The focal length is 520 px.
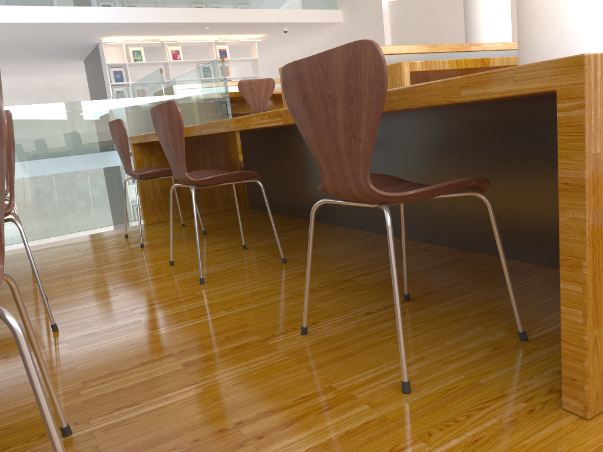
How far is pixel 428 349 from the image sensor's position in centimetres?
123

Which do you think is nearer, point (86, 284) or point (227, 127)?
point (227, 127)

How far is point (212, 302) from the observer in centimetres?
176

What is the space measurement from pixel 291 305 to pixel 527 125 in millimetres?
966

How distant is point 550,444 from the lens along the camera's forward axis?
84 centimetres

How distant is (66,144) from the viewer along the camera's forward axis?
331 cm

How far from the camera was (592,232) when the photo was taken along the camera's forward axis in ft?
2.75

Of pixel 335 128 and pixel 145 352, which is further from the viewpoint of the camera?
pixel 145 352

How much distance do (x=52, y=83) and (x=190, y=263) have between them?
38.0 feet

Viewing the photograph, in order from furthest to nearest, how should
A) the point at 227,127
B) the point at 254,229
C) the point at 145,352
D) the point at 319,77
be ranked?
1. the point at 254,229
2. the point at 227,127
3. the point at 145,352
4. the point at 319,77

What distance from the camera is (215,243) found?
2.73 m

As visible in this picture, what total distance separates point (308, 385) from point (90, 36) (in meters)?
8.74

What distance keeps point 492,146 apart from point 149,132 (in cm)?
249

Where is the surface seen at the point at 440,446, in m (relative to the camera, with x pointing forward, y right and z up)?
(0.87, 0.23, -0.37)

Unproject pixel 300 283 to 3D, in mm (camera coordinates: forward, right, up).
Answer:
(1864, -5, -205)

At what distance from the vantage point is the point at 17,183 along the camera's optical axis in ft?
10.4

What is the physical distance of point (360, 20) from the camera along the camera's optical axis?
9.13 meters

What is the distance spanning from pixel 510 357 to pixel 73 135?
9.94 ft

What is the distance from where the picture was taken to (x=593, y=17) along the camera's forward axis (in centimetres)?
179

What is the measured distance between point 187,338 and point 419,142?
4.11 feet

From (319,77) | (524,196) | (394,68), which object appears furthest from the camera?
(394,68)

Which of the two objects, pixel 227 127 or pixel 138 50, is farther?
pixel 138 50

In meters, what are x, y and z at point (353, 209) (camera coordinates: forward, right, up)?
(2.67, 0.26, 0.09)
